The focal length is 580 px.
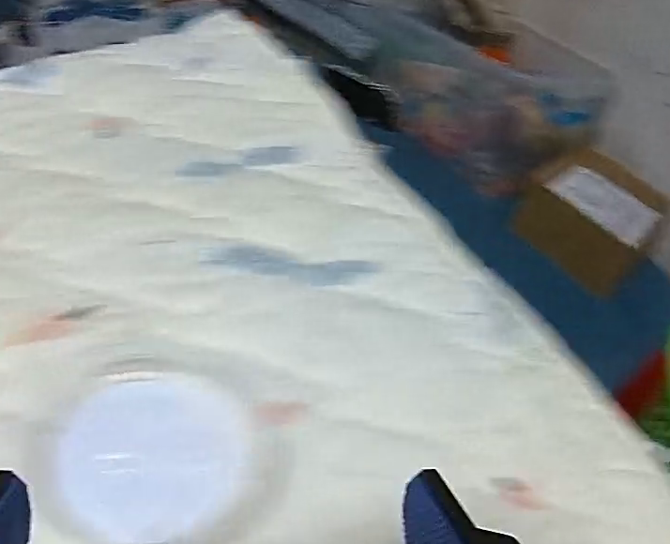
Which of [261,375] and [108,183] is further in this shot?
[108,183]

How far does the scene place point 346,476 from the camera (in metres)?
0.22

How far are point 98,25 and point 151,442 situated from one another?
132.7 centimetres

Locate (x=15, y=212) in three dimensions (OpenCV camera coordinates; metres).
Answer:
(-0.187, -0.039, 0.305)

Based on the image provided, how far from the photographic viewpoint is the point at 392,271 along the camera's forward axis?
0.32 meters

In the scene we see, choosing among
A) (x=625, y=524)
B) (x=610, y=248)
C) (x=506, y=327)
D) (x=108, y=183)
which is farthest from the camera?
(x=610, y=248)

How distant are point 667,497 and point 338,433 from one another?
6.64 inches

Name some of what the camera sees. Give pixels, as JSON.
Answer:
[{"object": "round clear lid", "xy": [157, 469]}]

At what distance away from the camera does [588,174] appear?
40.71 inches

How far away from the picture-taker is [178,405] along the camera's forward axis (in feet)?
0.74

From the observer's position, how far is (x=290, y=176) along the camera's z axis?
37.0cm

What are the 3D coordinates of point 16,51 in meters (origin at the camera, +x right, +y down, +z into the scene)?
(-0.760, -0.578, 1.211)

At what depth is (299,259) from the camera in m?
0.31

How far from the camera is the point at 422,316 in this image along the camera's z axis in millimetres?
292

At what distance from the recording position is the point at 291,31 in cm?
143.9

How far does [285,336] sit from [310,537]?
0.10 m

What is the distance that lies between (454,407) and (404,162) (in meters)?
0.84
